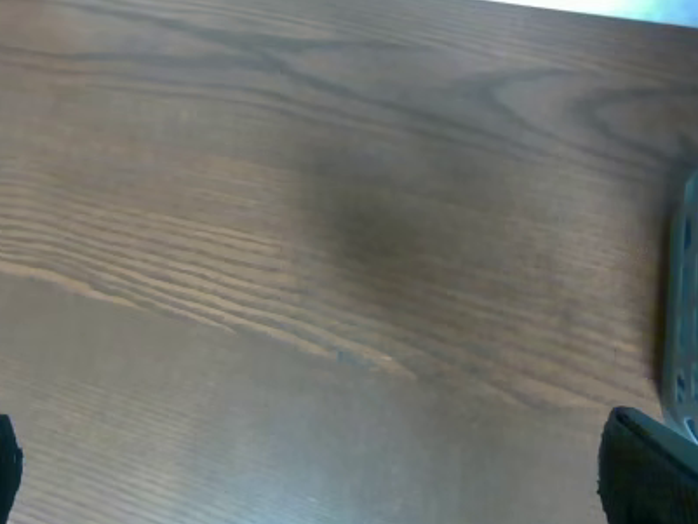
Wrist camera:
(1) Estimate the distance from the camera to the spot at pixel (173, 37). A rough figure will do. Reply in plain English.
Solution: The spot at pixel (173, 37) is at a depth of 21 in.
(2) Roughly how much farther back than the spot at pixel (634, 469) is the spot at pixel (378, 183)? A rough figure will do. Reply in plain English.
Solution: The depth offset of the spot at pixel (378, 183) relative to the spot at pixel (634, 469) is 15 in.
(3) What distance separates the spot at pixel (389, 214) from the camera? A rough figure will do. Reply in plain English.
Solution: In camera coordinates, the spot at pixel (389, 214) has a depth of 18 in.
